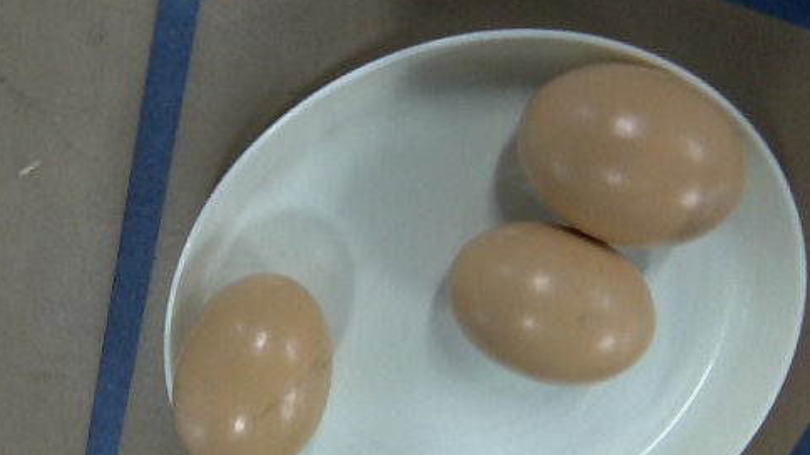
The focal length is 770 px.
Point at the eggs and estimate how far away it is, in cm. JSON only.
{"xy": [554, 301], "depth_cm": 18.9}
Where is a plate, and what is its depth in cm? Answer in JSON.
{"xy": [698, 435], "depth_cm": 25.4}
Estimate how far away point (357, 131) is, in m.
0.20
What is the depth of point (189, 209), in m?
0.21
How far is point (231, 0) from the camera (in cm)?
19.1
